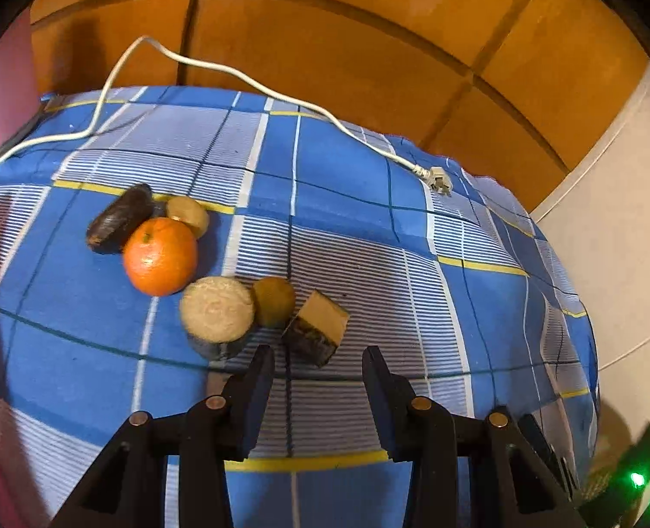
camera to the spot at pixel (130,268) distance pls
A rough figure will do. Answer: The spot at pixel (130,268) appears at a camera distance of 103mm.
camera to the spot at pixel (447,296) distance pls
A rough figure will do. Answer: The spot at pixel (447,296) appears at a camera distance of 208mm.
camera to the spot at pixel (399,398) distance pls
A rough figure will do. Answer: The spot at pixel (399,398) appears at a camera distance of 73mm.
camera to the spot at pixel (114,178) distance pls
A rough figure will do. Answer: The spot at pixel (114,178) appears at a camera distance of 148mm.
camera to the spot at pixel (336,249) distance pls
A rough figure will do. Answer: The spot at pixel (336,249) appears at a camera distance of 190mm.
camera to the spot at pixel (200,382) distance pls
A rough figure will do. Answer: The spot at pixel (200,382) appears at a camera distance of 109mm.
